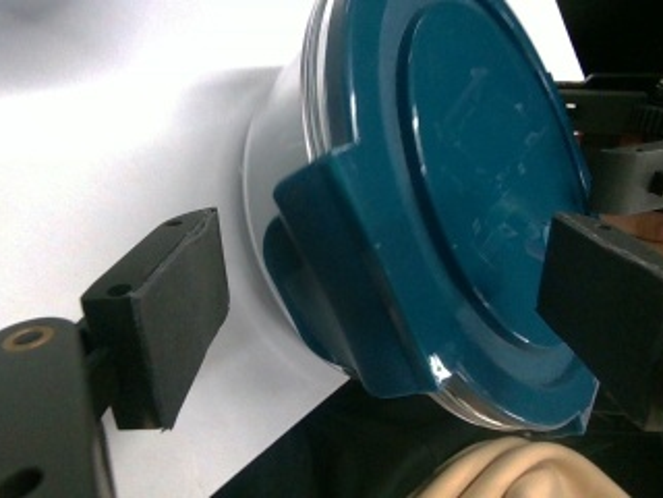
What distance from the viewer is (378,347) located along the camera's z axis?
0.323 ft

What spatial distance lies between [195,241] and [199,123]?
6.6cm

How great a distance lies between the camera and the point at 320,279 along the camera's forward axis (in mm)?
101

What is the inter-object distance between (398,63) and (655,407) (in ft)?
0.287

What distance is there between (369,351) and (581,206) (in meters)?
0.115

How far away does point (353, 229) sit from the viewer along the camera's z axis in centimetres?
9.0

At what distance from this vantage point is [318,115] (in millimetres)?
92

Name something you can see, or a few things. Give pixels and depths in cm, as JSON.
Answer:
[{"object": "lid clip", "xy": [338, 281], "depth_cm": 9.8}]

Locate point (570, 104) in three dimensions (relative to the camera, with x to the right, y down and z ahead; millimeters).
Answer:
(120, -72, 219)

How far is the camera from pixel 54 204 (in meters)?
0.109

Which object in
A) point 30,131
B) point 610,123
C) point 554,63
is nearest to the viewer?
point 30,131

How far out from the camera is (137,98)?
0.130 m

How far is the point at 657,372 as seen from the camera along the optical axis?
72 millimetres

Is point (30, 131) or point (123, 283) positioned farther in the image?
point (30, 131)

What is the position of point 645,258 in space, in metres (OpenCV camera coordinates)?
(0.056, 0.002, 0.077)

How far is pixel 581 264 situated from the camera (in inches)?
3.58

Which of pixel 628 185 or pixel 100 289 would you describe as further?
pixel 628 185

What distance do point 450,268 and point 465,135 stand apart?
0.146 feet
